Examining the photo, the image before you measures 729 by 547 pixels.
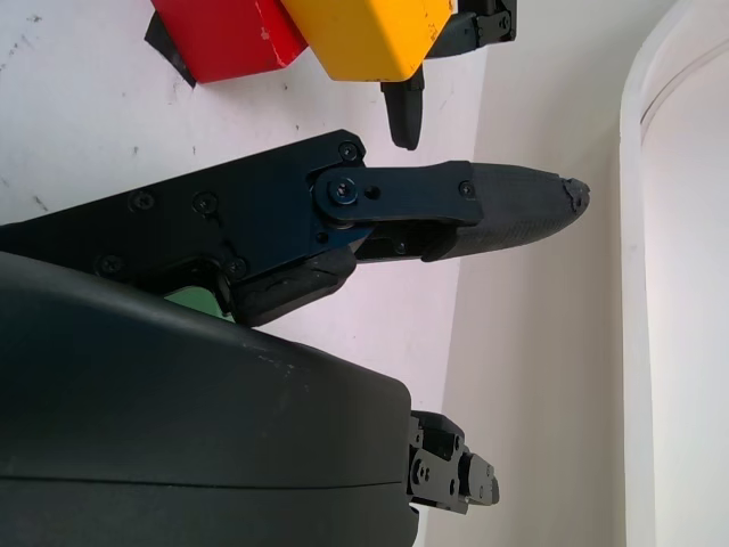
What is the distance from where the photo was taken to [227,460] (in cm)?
6.4

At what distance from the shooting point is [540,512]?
54.5cm

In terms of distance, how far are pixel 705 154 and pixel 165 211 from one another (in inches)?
31.07

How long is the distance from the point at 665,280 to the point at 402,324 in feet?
1.258

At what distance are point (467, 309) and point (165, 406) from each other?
2.072 feet

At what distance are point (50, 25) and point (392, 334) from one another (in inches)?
14.03

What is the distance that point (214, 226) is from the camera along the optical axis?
0.079 meters

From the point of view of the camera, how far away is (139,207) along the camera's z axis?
7.4cm

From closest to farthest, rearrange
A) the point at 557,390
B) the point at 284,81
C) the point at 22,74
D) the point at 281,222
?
the point at 281,222
the point at 22,74
the point at 284,81
the point at 557,390

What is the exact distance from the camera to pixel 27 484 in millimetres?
46

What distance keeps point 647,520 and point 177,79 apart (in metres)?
0.540

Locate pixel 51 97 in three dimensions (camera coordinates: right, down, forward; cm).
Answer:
(-10.8, -5.9, 14.8)

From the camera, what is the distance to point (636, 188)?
1.838 ft

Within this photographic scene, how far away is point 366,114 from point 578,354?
16.99 inches

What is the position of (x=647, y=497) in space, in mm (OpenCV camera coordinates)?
(271, 221, 439)

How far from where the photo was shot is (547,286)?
653 mm

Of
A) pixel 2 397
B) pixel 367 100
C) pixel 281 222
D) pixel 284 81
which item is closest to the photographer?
pixel 2 397

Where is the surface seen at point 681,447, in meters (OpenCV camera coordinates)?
(0.366, 0.205, 0.527)

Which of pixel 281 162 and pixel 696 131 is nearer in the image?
pixel 281 162

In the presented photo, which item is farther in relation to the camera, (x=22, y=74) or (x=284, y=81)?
(x=284, y=81)

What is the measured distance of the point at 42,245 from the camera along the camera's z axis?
2.68 inches

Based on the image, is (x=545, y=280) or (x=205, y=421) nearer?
(x=205, y=421)

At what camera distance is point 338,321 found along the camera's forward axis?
344 millimetres
